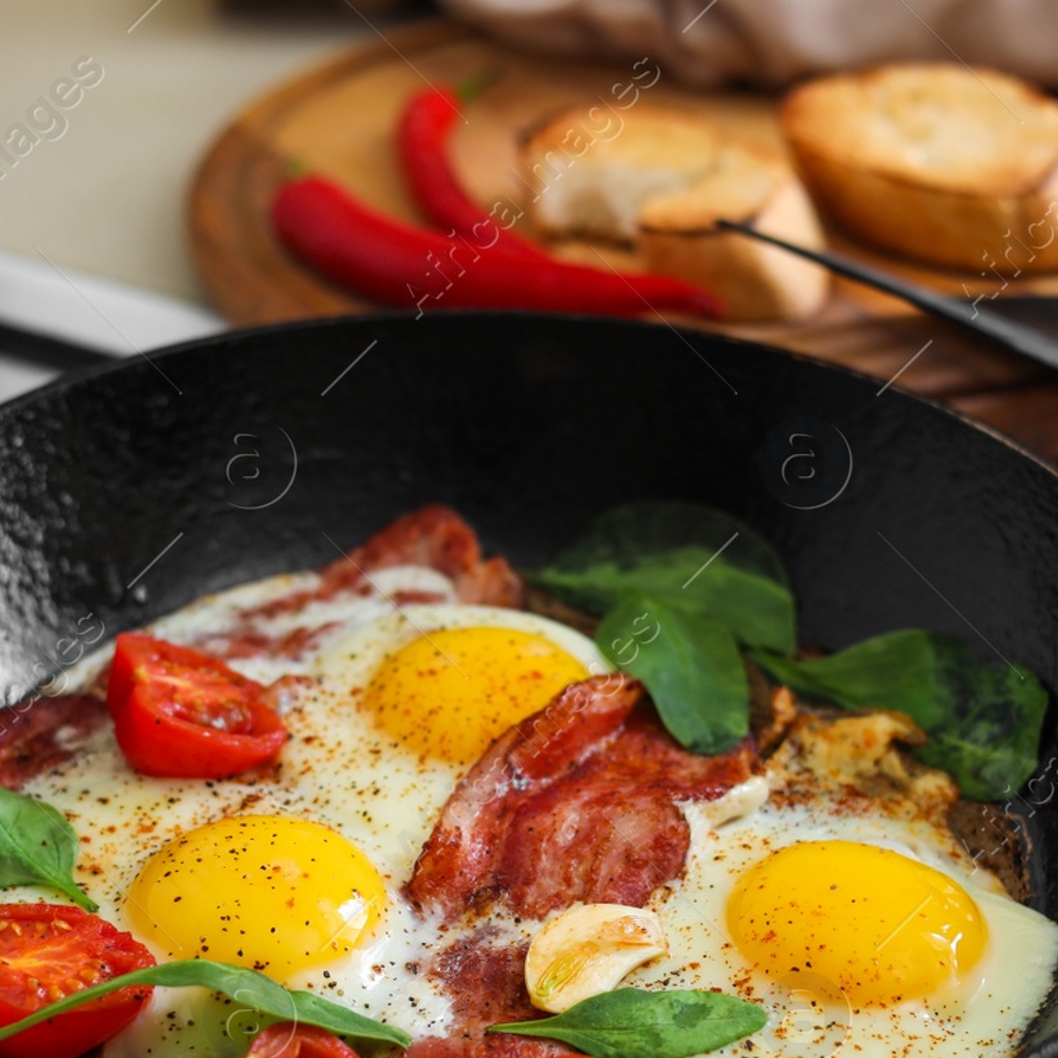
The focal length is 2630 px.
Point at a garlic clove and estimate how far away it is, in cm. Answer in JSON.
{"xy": [589, 954], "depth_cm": 45.6}
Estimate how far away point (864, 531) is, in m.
0.546
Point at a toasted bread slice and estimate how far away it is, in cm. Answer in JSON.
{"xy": [955, 170], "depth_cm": 65.5}
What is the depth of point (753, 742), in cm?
51.7
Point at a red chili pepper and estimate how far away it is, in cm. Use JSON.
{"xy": [450, 260], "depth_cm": 63.8}
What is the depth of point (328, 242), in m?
0.649
